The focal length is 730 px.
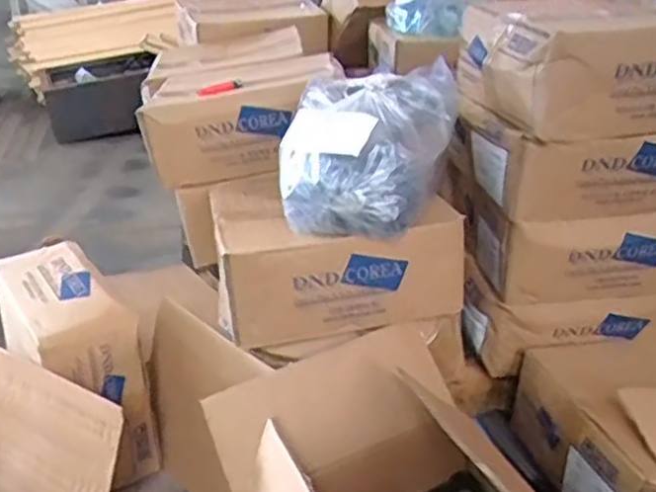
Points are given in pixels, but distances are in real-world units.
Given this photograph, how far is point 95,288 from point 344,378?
1.333 feet

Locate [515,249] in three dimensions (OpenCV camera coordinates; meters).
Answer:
(0.266, 0.005, 1.031)

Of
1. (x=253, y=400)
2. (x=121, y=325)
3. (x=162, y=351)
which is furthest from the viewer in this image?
(x=162, y=351)

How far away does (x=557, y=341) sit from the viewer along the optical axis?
1.079m

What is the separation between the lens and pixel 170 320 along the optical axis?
1.137 metres

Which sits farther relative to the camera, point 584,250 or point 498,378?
point 498,378

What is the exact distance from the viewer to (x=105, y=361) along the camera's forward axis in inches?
40.03

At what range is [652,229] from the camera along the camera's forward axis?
1.004m

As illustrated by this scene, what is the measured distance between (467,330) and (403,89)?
14.92 inches

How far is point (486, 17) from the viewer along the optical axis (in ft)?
3.672

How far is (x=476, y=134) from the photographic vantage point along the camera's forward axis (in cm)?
109.1

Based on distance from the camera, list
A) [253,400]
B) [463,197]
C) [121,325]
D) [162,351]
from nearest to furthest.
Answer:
[253,400] → [121,325] → [162,351] → [463,197]

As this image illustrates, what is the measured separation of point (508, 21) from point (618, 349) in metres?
0.519

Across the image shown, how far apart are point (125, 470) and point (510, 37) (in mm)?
852

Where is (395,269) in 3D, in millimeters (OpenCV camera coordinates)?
(91, 31, 979)

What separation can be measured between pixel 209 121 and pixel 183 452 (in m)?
0.528

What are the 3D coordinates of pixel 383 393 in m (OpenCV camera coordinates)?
(0.077, 0.204, 1.006)

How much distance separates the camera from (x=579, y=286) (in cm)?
103.8

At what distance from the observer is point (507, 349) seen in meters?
1.108

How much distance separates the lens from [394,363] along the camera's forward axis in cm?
100.6

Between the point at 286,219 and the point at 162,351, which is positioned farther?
the point at 162,351

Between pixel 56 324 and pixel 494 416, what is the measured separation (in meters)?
0.693

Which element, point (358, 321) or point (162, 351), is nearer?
point (358, 321)
